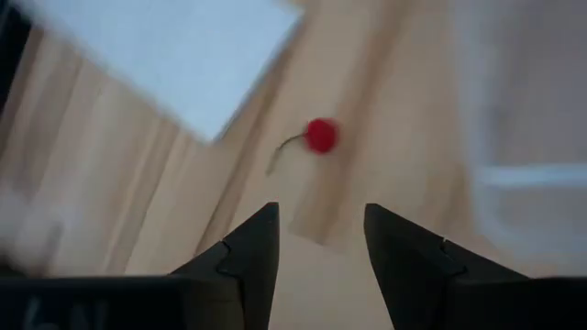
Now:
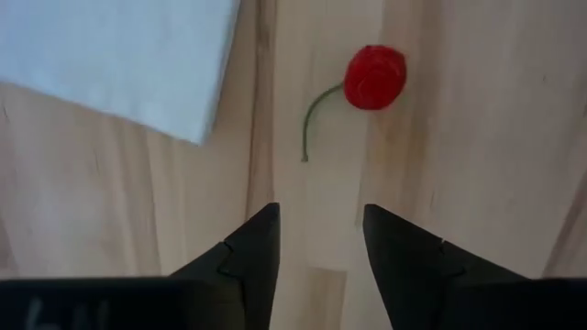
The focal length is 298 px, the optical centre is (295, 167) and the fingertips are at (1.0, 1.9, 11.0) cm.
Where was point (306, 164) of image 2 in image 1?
[269, 177]
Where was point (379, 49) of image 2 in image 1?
[326, 120]
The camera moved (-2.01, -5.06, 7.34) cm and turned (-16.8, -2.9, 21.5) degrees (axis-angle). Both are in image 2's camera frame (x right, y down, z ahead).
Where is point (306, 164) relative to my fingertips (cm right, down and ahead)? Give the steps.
In image 1: (269, 177)
Lens distortion: small
Without the rotation = (269, 177) rotated by (16.8, 2.9, -21.5) degrees = (272, 96)
Shift in y = 96 - 164 = -68 px
Pixels from centre = 96 - 167 = -71 px
Depth = (focal length * move down - pixels from centre * move ahead) / shift = (298 * (-5.06) - (-71) * 7.34) / (-68) = (-1507.88 - (-521.14)) / (-68) = -986.74 / (-68) = 14.5 cm
Right of the camera = (x - centre x) * depth / focal length = (306 - 295) * 14.5 / 298 = 0.5 cm
Down from the camera = (y - centre y) * depth / focal length = (164 - 167) * 14.5 / 298 = -0.1 cm
From the fingertips = (right, down, depth) - fingertips = (0.5, -0.1, 14.5) - (1.0, 1.9, 11.0) = (-0.5, -2.0, 3.5) cm
Between the fingers? no
